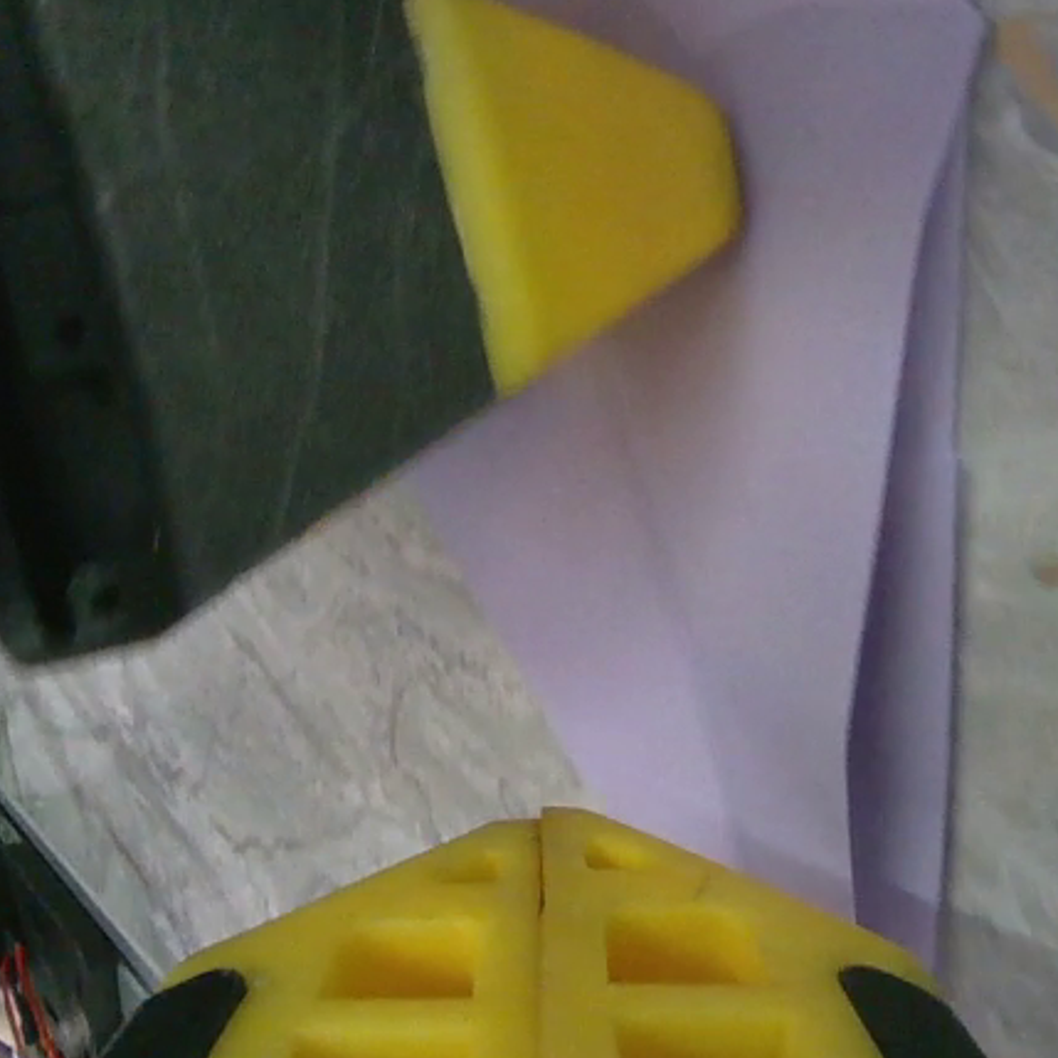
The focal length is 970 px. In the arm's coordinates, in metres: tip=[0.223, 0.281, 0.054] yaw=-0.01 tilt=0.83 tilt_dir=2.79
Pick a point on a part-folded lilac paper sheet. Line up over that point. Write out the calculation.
Part-folded lilac paper sheet: pixel (662, 521)
Spot straight below the gripper: (761, 740)
Error right in the picture ≈ -0.014 m
Error up in the picture ≈ 0.026 m
Picture right, in the arm's axes = (cos(yaw), sin(yaw)) = (cos(-0.01), sin(-0.01)) = (1.000, -0.010)
Picture up, in the arm's axes = (-sin(yaw), cos(yaw)) = (0.010, 1.000)
Move = error right · picture right + error up · picture up = -0.014 · (1.000, -0.010) + 0.026 · (0.010, 1.000) = (-0.014, 0.026) m
Goal = tip + move = (0.223, 0.281) + (-0.014, 0.026) = (0.209, 0.307) m
Distance to move = √((-0.014)² + 0.026²) = 0.030 m
Lined up to begin with (within 0.02 m)? 0.030 ≥ 0.02, so no
